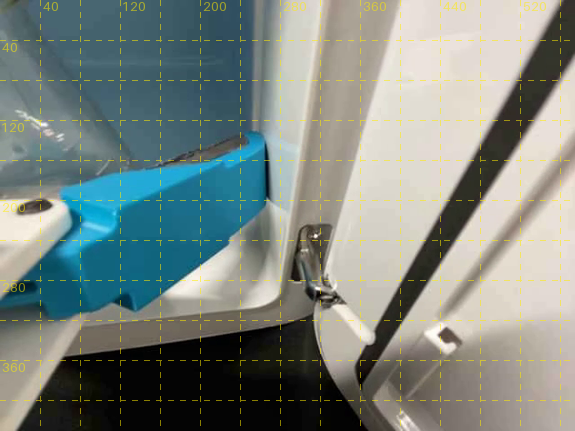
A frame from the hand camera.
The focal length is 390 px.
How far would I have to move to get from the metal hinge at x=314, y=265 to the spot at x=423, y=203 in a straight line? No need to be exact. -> about 60 mm
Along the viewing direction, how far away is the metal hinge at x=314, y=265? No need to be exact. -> about 141 mm
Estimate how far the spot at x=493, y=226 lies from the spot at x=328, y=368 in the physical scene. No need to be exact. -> about 113 mm
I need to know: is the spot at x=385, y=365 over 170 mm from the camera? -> no
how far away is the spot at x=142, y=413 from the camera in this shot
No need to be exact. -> about 164 mm
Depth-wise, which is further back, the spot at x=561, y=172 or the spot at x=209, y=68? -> the spot at x=209, y=68
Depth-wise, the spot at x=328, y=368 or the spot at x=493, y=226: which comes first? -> the spot at x=493, y=226
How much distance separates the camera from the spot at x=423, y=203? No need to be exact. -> about 89 mm
